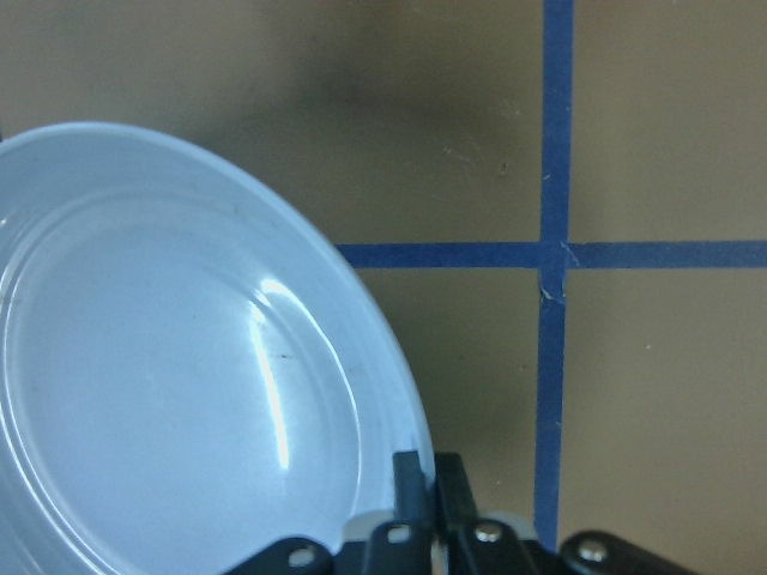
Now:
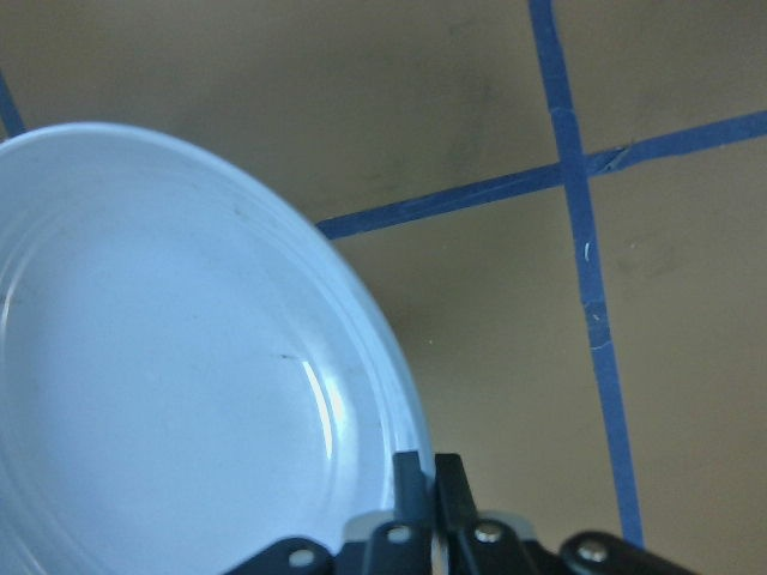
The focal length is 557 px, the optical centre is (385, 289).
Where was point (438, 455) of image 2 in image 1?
on the gripper
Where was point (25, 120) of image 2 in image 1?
out of view
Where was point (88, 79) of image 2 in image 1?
out of view
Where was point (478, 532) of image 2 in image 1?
on the gripper
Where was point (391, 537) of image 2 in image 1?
on the gripper
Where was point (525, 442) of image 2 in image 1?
out of view
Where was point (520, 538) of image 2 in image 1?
on the gripper
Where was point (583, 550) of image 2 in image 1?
on the gripper
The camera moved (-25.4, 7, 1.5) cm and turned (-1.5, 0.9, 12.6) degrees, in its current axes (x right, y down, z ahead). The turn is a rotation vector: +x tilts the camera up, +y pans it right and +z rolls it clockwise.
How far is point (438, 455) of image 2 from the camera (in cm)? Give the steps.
Same point in image 1: it moves with the camera, so can't triangulate
Depth ≈ 15.3 cm
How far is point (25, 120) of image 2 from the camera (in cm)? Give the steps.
Same point in image 1: out of view, so can't triangulate
Depth ≈ 25.9 cm
